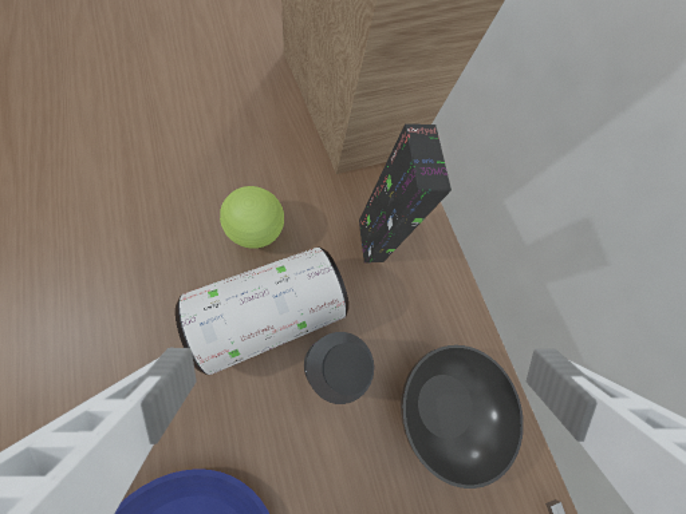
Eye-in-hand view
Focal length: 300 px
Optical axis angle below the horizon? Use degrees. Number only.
69
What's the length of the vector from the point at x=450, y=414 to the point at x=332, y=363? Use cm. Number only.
16.1
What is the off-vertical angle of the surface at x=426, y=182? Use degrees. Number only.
87
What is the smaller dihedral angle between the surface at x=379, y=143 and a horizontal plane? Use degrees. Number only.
90
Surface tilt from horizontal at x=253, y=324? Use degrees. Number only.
25
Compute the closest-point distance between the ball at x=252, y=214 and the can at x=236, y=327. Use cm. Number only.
2.2
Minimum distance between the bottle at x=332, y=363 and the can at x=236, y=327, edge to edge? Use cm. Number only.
0.8
